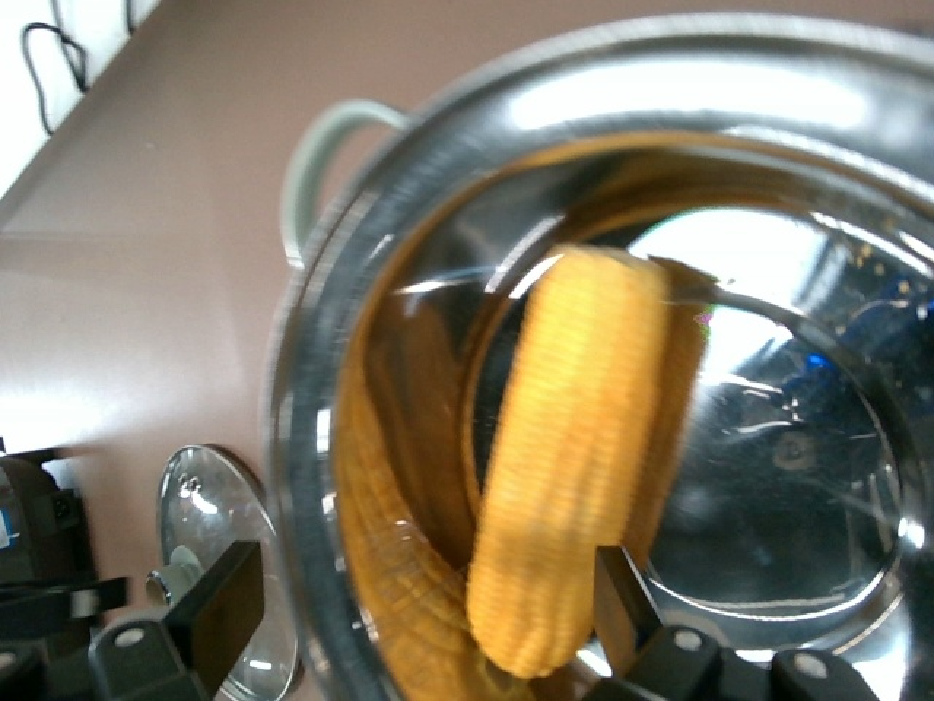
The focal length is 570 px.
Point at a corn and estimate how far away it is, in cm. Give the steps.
Location: (581, 390)
Edge pixels: (493, 447), (639, 481)
Apparent size = sqrt((639 - 493)^2 + (481 - 447)^2) = 150 px
Real size ≈ 5.1 cm
Distance = focal length * real size / apparent size = 570 * 5.1 / 150 = 19.4 cm
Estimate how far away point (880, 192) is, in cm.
11.4
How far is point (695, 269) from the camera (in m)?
0.217
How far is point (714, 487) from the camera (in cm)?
22.2
